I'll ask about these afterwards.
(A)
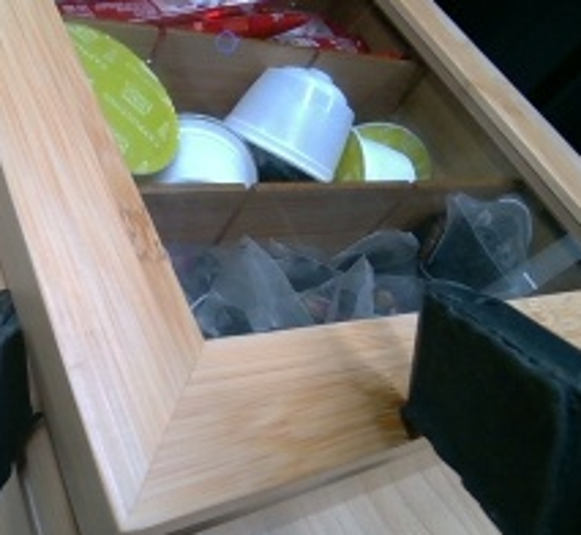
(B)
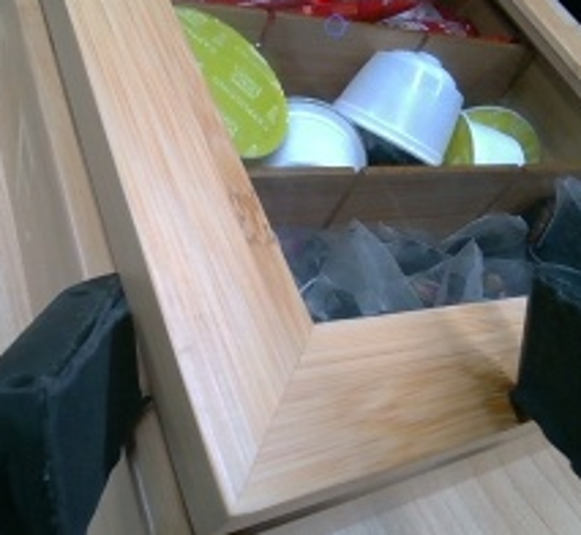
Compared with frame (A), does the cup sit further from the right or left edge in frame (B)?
Left.
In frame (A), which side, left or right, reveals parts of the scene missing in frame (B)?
Right.
